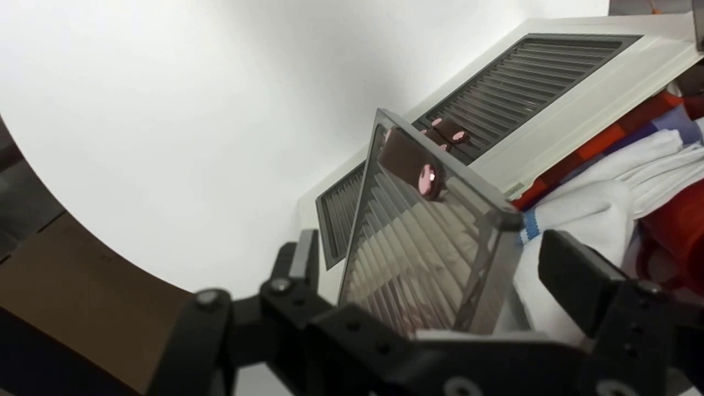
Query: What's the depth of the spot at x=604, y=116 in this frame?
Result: 13.7 in.
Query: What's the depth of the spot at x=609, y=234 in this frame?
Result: 11.8 in.
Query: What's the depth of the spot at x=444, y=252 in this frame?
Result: 7.2 in.
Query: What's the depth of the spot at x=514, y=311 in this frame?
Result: 13.2 in.
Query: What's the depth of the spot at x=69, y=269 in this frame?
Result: 42.1 in.
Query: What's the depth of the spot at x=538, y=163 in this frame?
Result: 14.0 in.
